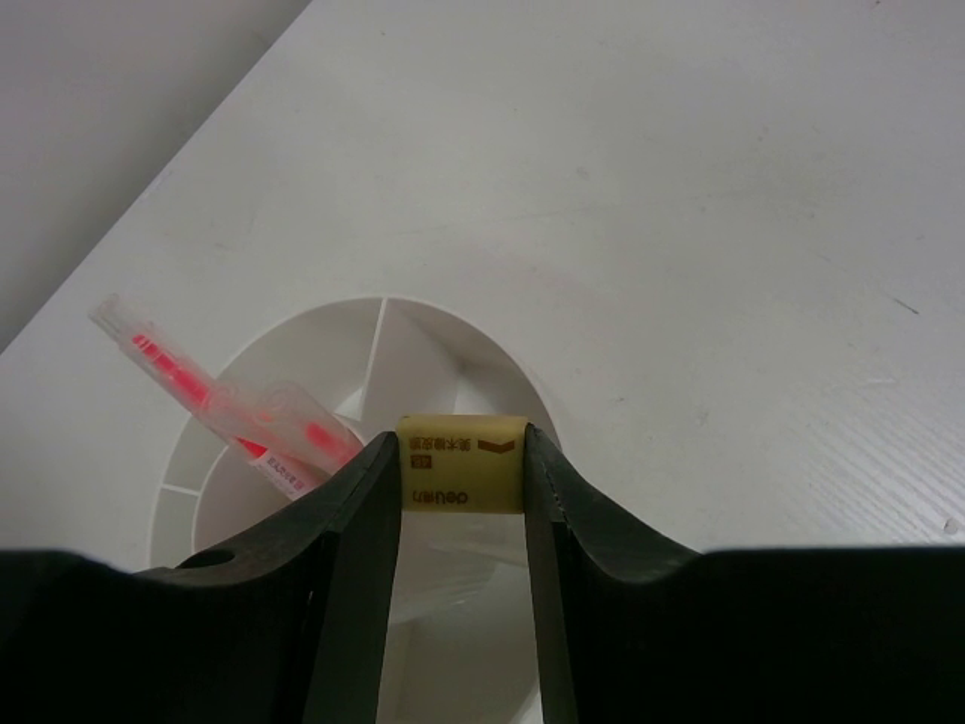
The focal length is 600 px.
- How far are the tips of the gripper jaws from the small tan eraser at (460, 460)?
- Looks like 1.0 cm.
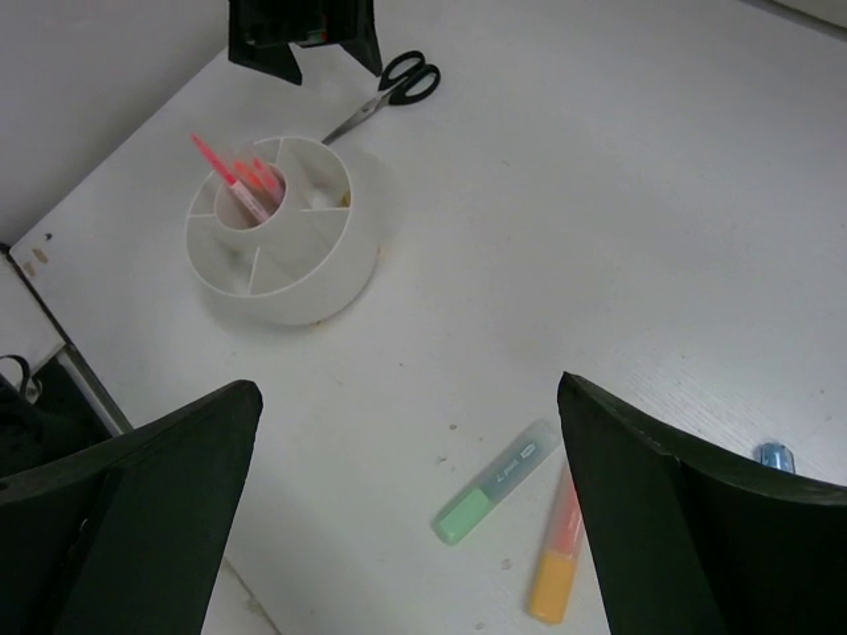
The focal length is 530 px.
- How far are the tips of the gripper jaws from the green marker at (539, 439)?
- Looks like 28.1 cm.
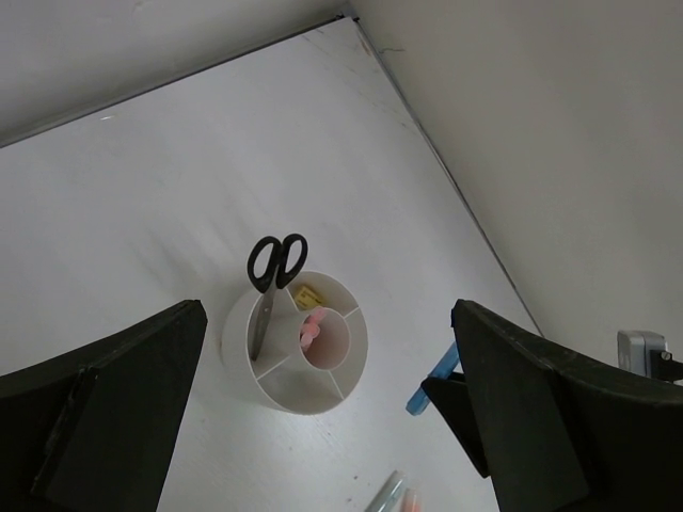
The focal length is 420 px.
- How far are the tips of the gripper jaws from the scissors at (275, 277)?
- Looks like 26.4 cm.
